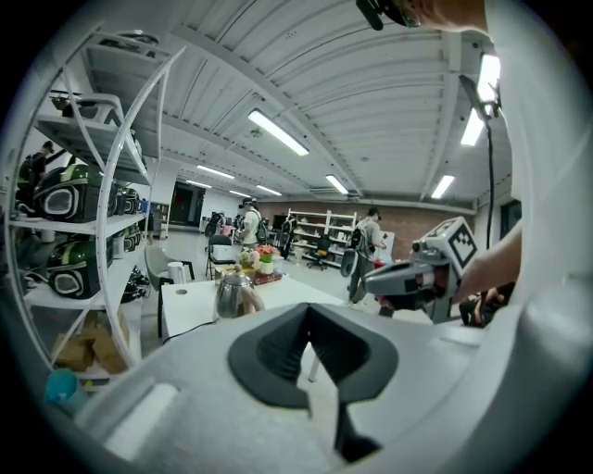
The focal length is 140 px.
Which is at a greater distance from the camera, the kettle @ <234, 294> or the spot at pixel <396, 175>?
The spot at pixel <396, 175>
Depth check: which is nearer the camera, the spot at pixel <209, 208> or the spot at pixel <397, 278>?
The spot at pixel <397, 278>
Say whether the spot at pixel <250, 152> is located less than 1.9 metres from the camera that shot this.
No
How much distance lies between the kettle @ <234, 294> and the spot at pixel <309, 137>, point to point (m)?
About 2.54 metres
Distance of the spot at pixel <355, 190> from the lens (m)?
About 4.55 metres
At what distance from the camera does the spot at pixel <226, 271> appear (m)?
About 0.68 metres
